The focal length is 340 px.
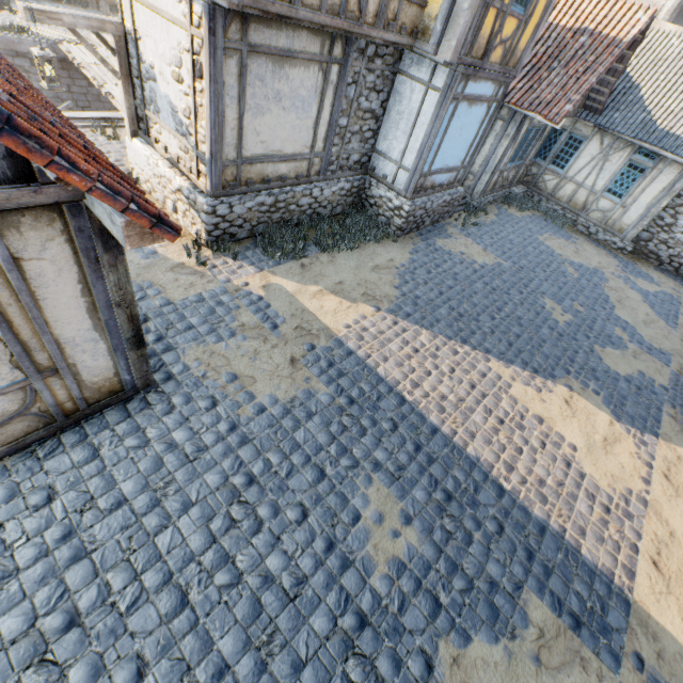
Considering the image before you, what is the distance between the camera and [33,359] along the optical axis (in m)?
3.42

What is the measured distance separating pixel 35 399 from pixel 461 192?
11802mm

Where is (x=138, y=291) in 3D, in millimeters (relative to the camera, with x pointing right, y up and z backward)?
(-3600, 879, -6047)

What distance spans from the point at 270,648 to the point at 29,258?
13.9 ft

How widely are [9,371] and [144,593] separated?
2573 millimetres

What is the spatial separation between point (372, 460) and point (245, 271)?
15.0ft

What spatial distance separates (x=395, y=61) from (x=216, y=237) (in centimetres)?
588

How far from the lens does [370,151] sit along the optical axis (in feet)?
30.8

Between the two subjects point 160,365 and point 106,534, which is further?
point 160,365

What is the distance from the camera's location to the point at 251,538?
3.99m

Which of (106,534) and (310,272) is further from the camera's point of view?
(310,272)

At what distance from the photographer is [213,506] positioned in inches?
162

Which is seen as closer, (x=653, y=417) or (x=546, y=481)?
(x=546, y=481)

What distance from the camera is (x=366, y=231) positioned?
9.27m

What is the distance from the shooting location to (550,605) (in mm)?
4336

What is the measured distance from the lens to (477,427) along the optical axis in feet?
19.6

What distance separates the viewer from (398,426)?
5.56 m

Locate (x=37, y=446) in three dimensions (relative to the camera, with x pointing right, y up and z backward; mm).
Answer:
(-3605, -1248, -4055)

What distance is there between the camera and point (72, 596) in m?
3.29

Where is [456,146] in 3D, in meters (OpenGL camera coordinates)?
(3.17, 5.39, -9.45)

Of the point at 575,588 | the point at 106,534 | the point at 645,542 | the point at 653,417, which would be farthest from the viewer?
the point at 653,417

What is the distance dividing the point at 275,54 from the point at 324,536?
7613 millimetres

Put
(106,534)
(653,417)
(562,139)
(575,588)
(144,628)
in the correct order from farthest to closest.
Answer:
(562,139) → (653,417) → (575,588) → (106,534) → (144,628)
